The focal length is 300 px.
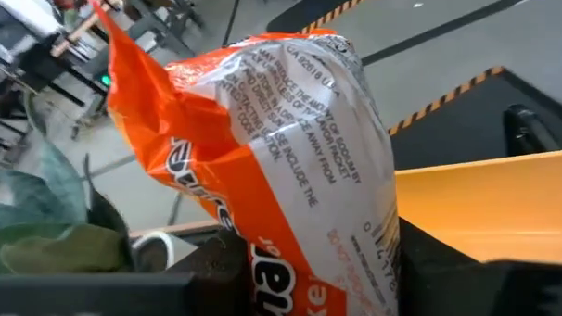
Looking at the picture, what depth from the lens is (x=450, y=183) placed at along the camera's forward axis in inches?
7.71

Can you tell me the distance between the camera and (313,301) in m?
0.064

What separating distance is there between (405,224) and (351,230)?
2.1 cm

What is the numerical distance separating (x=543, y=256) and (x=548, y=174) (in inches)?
2.61

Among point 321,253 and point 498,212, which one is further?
point 498,212

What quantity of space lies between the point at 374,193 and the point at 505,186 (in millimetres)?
170

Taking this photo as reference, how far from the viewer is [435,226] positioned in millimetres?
238

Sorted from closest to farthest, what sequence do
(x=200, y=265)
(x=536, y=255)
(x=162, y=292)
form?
(x=162, y=292) < (x=200, y=265) < (x=536, y=255)

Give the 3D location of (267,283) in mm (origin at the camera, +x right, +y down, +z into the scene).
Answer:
(-3, 27, 64)

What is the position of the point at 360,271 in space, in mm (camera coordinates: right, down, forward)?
(17, 24, 64)

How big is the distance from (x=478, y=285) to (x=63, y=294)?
0.054 meters

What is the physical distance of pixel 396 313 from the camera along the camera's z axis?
6.5 cm

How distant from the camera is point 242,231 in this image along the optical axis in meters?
0.061

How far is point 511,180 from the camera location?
0.179 m

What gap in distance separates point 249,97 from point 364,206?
33mm

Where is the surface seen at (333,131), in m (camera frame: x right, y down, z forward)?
(0.011, -0.005, 0.061)

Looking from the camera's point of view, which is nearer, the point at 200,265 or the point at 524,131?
the point at 200,265

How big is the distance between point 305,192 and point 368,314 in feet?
0.105

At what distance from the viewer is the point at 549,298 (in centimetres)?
3.5

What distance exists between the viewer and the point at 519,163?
16.8cm

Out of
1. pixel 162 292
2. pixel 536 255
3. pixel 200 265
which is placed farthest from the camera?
pixel 536 255

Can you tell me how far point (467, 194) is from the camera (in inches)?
7.87
